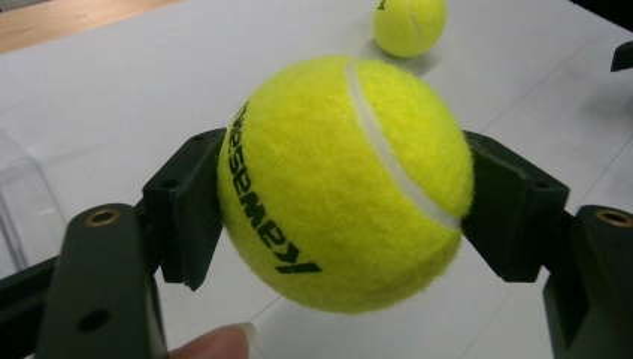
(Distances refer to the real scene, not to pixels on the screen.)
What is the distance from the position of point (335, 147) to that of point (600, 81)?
1.384 ft

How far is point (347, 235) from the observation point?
71 millimetres

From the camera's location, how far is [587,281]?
2.41 inches

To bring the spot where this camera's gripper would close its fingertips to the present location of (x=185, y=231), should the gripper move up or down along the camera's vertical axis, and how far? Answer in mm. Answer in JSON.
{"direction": "down", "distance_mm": 17}

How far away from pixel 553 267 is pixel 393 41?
26.7cm

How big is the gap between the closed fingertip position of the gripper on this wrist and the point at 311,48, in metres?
0.24

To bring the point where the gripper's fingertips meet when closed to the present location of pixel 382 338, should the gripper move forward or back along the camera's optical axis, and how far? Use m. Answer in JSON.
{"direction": "forward", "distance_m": 0.078}

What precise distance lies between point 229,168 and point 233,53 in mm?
251

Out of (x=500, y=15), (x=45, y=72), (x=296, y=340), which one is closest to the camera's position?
(x=296, y=340)

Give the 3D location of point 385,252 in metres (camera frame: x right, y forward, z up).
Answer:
(0.015, 0.072, -0.016)

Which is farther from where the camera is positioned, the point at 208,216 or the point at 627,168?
the point at 627,168

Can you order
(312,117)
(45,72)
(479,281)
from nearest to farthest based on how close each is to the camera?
(312,117), (479,281), (45,72)

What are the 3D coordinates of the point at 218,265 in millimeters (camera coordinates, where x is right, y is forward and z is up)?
(-60, 197, -52)

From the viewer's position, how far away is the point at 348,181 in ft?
0.23

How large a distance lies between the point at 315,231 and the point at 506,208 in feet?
0.16

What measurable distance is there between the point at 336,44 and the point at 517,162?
0.911 ft

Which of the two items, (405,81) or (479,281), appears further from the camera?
(479,281)

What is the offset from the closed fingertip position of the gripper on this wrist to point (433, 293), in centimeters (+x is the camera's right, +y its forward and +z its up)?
(6.9, 9.6, -7.7)

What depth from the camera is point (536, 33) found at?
381mm

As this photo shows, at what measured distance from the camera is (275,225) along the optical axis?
3.01 inches

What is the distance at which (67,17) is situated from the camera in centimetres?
33.6

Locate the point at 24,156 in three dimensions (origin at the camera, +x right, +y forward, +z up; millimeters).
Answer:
(-200, 220, 16)

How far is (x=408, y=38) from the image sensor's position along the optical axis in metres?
0.29

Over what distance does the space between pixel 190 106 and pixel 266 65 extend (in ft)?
0.27

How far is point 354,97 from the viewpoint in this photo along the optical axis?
0.240 ft

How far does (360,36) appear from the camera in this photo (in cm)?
33.9

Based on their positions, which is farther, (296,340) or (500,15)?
(500,15)
